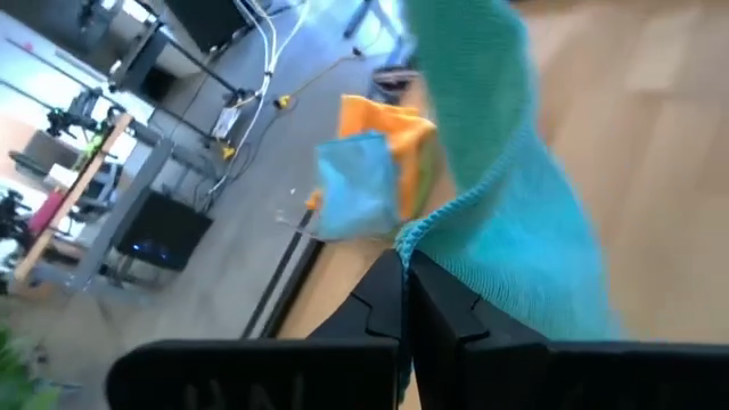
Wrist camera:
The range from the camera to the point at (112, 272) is 305 cm.
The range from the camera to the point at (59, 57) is 283 cm.
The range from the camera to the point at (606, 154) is 39 cm.
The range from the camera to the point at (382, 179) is 49 cm.
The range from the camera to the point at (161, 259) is 281 cm.
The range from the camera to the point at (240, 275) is 238 cm.
